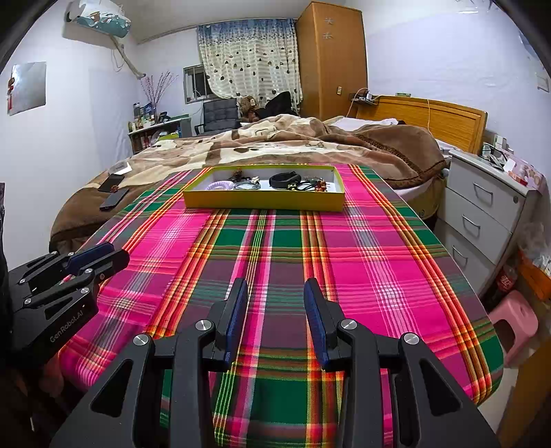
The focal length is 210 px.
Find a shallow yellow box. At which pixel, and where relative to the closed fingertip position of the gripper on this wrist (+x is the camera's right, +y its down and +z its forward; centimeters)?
(264,202), offset (-1.6, -8.3, 21.0)

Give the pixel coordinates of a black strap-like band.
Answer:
[284,179]

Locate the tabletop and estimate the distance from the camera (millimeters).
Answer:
[362, 248], 248 millimeters

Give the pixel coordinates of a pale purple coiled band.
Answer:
(220,186)

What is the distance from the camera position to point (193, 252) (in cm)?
25.8

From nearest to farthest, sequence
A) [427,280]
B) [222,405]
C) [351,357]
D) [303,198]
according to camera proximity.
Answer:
[351,357], [222,405], [427,280], [303,198]

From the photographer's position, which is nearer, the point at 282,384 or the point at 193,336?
the point at 193,336

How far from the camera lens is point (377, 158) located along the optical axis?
32.08 inches

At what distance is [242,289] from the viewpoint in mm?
104

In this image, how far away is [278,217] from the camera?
0.32m

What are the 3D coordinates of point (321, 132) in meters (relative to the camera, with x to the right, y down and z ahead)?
(0.333, -0.692, 1.341)

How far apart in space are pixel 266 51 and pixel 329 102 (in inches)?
49.29

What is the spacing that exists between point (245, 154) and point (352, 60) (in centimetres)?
182.4

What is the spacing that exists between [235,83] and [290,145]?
1.93 metres

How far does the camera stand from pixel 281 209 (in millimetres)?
342

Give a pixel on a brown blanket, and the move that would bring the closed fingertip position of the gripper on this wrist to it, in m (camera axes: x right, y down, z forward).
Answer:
(310, 138), offset (0.217, -0.592, 1.041)

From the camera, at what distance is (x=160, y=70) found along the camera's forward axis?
1943 mm

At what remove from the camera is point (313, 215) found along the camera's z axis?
0.32 metres

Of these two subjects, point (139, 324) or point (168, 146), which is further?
point (168, 146)

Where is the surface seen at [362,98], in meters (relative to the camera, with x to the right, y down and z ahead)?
(0.849, -1.280, 1.613)

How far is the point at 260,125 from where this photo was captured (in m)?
1.46

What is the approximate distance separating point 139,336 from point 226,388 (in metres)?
0.09
